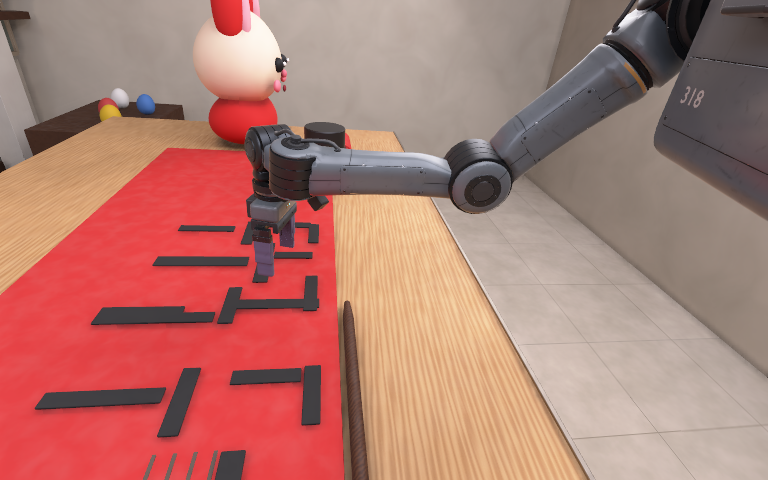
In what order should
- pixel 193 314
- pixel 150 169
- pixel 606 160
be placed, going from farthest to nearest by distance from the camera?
pixel 606 160 → pixel 150 169 → pixel 193 314

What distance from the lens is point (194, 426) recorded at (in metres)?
0.604

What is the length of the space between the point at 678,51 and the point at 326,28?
3.390 meters

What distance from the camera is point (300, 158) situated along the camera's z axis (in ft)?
1.820

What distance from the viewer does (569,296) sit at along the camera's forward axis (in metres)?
2.354

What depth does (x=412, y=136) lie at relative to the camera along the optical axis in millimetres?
3902

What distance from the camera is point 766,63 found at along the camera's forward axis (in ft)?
1.018

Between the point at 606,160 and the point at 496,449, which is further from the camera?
the point at 606,160

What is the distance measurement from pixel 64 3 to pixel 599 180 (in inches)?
172.51

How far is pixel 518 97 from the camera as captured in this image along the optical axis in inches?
151.31

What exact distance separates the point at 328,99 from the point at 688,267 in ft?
9.975

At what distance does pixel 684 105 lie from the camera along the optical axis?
404 millimetres

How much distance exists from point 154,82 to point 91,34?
52.6cm

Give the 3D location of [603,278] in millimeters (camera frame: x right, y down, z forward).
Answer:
(1440, 253, 2564)

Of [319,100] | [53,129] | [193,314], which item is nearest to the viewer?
[193,314]

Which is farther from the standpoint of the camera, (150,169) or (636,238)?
(636,238)

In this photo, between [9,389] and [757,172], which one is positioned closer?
[757,172]

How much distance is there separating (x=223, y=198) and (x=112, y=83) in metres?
2.947

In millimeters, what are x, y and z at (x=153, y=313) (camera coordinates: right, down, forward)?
(-471, 150, 799)

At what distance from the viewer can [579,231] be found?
314.8cm

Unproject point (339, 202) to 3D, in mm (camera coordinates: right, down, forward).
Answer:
(-157, -132, 1376)

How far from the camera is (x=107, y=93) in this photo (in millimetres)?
3363

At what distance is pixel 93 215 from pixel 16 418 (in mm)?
702
